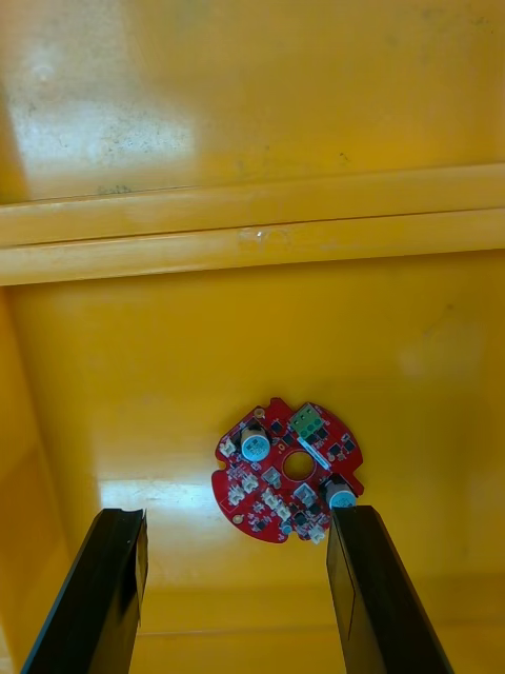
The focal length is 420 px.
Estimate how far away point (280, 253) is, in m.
0.16
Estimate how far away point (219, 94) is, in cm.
20.3
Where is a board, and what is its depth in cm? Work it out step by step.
Position in the image: (289, 469)
Edges: (235, 526), (340, 420)
Size in pixels = √((340 − 235)² + (526 − 420)²) = 149 px
Actual size ≈ 9.1 cm
Depth = focal length × actual size / size in pixels = 420 × 9.1 / 149 = 25.7 cm
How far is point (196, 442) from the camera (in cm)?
25.6
